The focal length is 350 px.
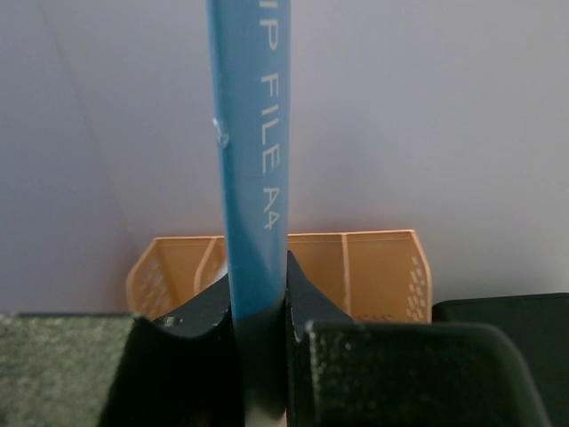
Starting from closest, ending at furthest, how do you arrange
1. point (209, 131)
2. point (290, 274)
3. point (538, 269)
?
point (290, 274) → point (209, 131) → point (538, 269)

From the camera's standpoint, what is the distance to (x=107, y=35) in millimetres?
338

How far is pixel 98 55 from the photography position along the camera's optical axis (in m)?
0.349

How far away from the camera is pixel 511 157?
36.4 centimetres

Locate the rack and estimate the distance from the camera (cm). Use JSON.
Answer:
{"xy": [382, 276], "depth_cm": 44.5}

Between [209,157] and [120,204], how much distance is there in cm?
13.6

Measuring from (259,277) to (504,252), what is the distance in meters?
0.434

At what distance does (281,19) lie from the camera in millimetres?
68

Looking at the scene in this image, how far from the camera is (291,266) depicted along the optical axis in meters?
0.122

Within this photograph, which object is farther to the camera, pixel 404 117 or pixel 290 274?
pixel 404 117

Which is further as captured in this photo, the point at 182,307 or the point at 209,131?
the point at 209,131

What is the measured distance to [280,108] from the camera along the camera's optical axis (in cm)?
7.4

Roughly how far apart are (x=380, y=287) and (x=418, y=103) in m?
0.233

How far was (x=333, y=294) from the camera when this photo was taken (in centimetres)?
46.3

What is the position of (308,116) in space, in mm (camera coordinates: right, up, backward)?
(26, 104, -365)

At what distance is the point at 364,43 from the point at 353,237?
8.31 inches

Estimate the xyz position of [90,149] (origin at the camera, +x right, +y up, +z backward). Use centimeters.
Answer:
(-21.6, 7.4, -38.6)

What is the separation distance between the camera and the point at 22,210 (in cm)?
29.4
